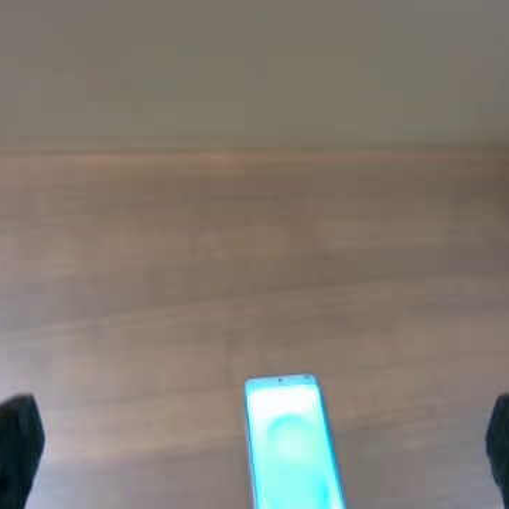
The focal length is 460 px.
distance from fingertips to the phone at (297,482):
12.3 inches
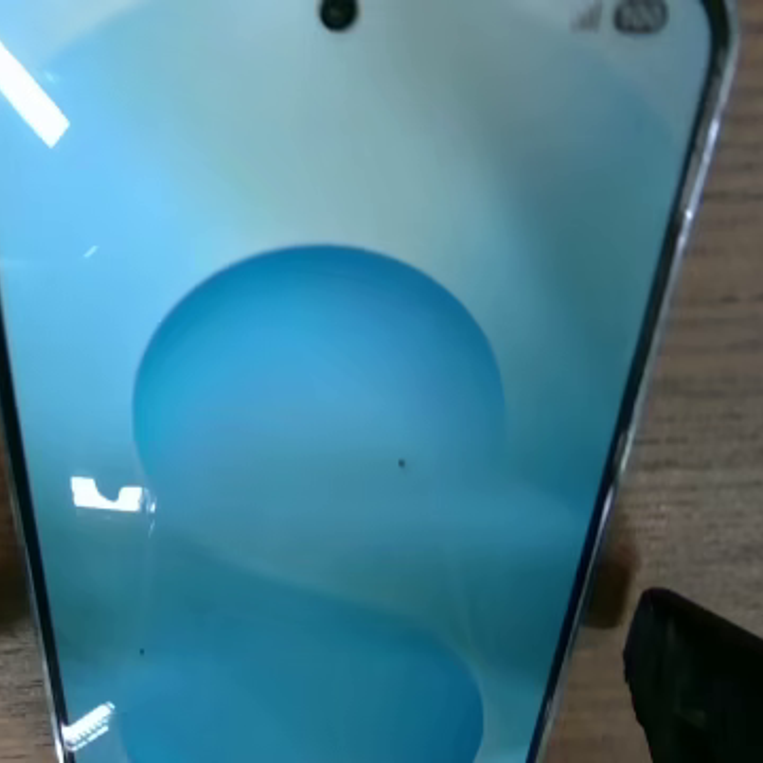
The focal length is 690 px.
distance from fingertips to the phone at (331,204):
2.3 inches
